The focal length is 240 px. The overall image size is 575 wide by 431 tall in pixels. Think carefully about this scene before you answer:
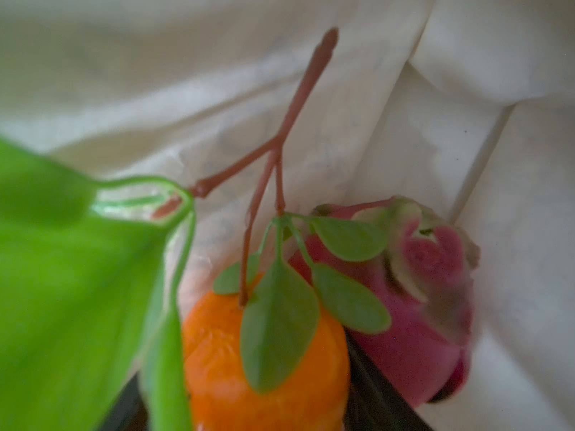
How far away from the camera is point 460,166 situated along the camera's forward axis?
0.467ft

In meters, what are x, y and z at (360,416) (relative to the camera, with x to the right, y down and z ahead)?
(0.021, 0.056, 0.077)

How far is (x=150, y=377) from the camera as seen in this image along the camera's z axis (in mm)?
67

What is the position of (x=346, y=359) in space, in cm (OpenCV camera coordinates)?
(1.8, 4.2, 8.0)

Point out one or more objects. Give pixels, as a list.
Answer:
- orange (222,358)
- magenta dragon fruit (420,310)

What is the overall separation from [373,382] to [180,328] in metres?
0.06

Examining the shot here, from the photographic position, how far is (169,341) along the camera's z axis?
0.246 ft

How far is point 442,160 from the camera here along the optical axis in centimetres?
14.4

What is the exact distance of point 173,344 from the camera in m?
0.08

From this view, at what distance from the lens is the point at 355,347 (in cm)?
8.6

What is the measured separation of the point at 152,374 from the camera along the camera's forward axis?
6.9 cm

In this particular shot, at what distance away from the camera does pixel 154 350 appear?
7.3 cm

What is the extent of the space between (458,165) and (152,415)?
0.17m

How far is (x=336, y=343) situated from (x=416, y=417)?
24mm
